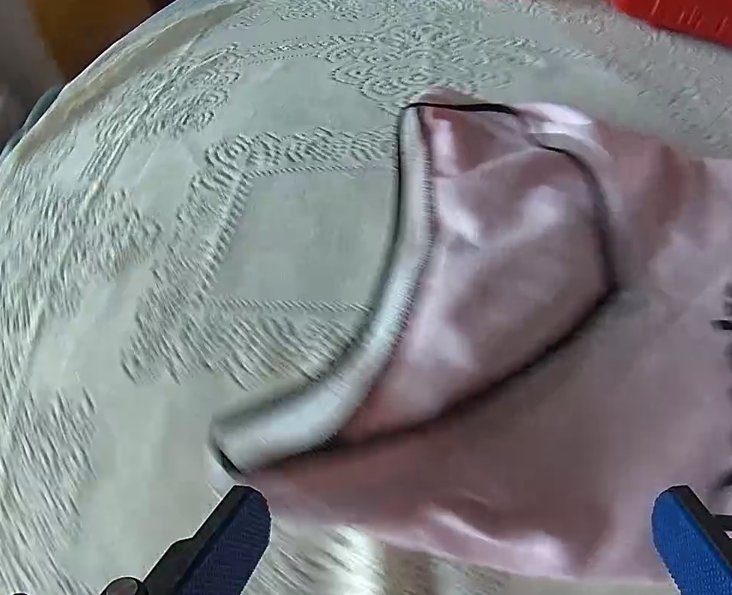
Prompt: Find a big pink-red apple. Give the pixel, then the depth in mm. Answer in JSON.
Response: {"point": null, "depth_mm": null}

Prompt: distance camera the pink T-shirt at <527, 372>
Measure in mm. Answer in JSON.
Response: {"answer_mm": 199}

